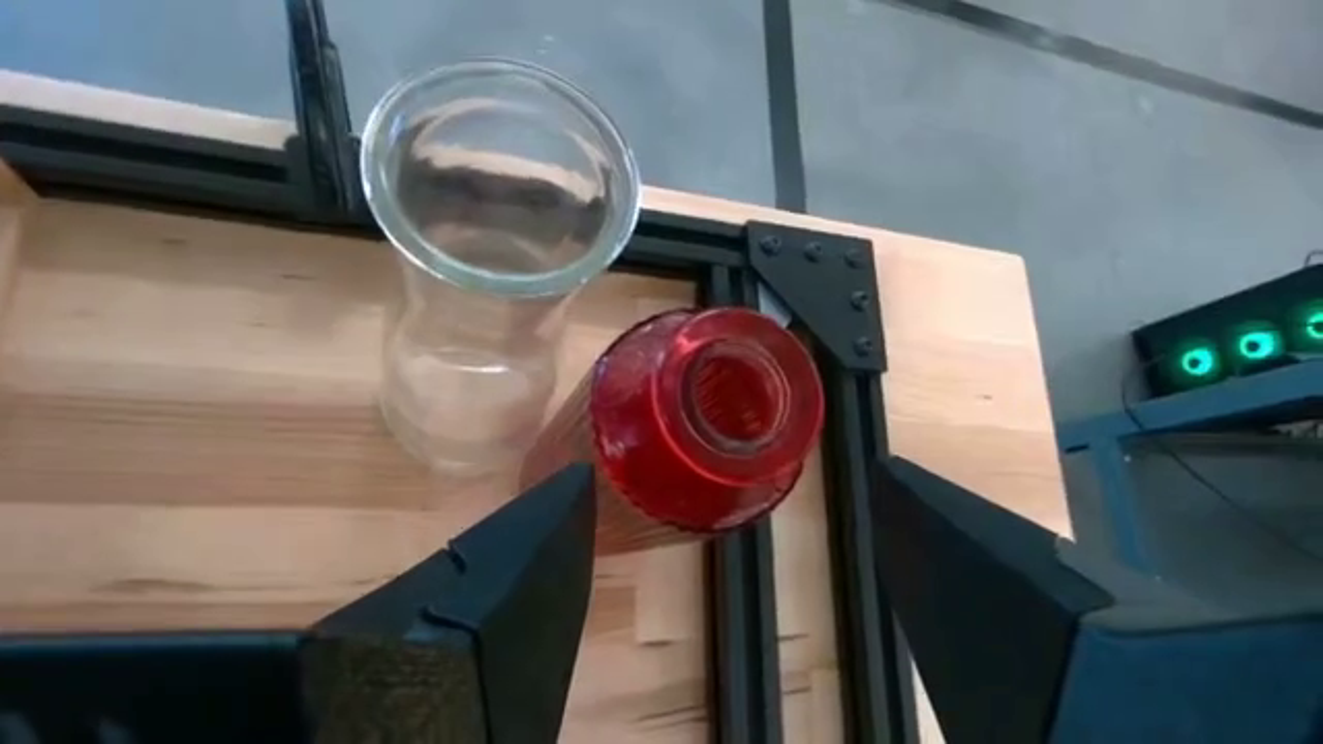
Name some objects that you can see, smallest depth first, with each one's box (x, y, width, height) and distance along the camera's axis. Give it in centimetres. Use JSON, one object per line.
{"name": "clear glass", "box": [362, 60, 277, 413], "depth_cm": 11.9}
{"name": "black metal frame", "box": [0, 0, 918, 744], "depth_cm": 28.0}
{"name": "black device", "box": [1131, 265, 192, 132], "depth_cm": 134.1}

